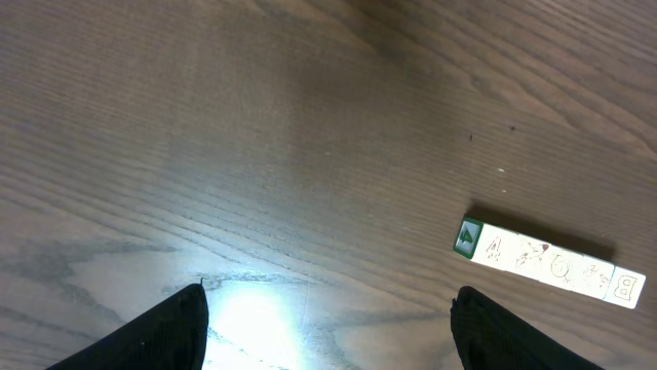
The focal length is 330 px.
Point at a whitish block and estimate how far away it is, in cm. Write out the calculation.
Location: (628, 281)
Opposite edges: (619, 304), (630, 272)
Span in the image = √((630 - 619)² + (304 - 272)²) = 34 px
Actual span ≈ 2.8 cm
Depth = focal length × actual span / span in the image = 330 × 2.8 / 34 = 27.2 cm
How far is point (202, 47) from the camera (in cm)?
23.3
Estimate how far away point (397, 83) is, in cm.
25.6
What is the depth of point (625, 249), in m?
0.299
